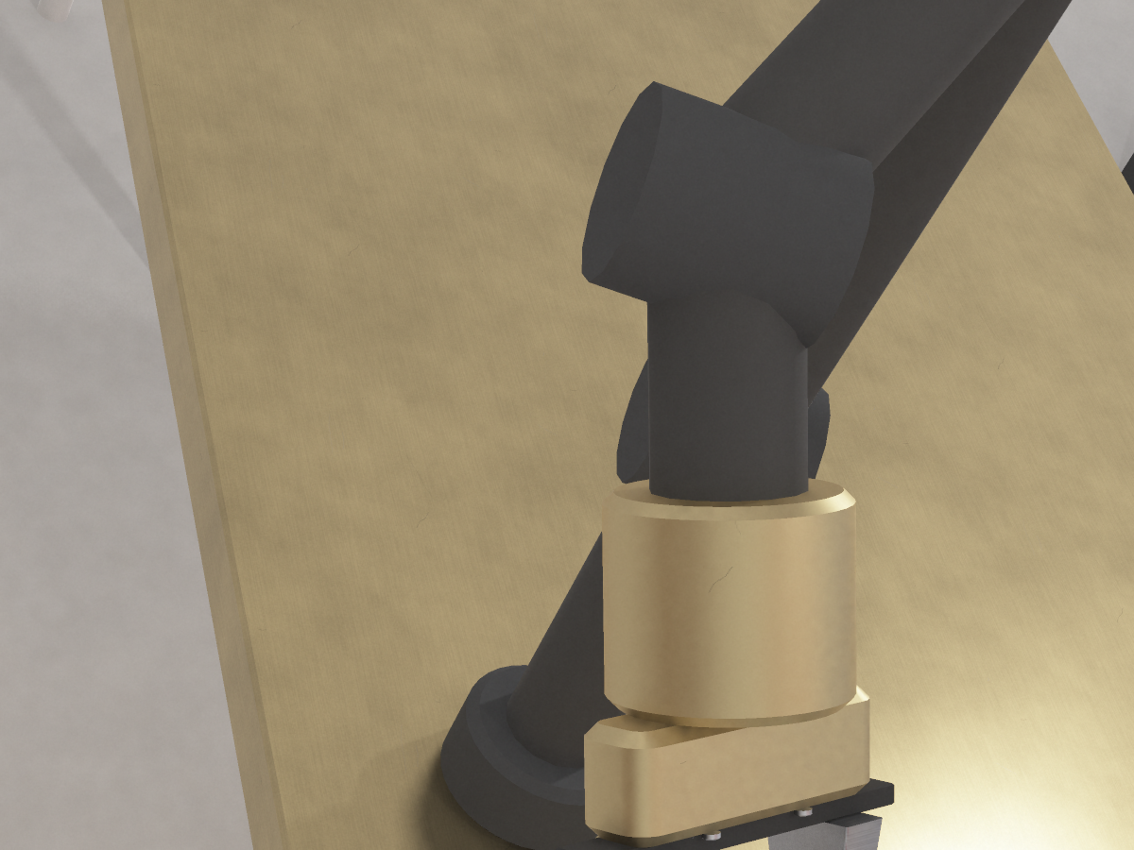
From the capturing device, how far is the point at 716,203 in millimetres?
735

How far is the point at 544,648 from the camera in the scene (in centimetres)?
110.3

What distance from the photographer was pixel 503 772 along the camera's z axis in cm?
110.8

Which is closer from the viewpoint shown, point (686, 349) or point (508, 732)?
point (686, 349)

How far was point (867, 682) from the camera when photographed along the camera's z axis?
1.283 meters

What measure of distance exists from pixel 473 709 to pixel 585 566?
0.081 m

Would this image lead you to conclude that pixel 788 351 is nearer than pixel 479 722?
Yes

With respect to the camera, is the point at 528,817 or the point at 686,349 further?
the point at 528,817

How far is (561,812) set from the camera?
1.112 m

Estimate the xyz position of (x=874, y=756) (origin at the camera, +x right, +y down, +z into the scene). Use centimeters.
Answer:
(12.8, 13.9, 124.8)

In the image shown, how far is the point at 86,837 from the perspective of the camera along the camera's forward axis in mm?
1982

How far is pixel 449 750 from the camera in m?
1.133

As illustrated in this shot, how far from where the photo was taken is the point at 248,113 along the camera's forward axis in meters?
1.420

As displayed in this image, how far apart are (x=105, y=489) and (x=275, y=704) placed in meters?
1.133

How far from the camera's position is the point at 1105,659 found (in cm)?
136.2

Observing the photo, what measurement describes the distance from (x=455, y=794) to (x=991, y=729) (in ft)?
0.916

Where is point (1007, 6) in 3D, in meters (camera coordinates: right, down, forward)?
(0.117, -0.112, 0.797)

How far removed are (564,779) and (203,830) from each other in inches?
37.66

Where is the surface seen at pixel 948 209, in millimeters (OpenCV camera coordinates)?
(205, -116, 1611)

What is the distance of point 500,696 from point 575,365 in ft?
0.897

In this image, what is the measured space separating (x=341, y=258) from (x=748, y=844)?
1.150 feet
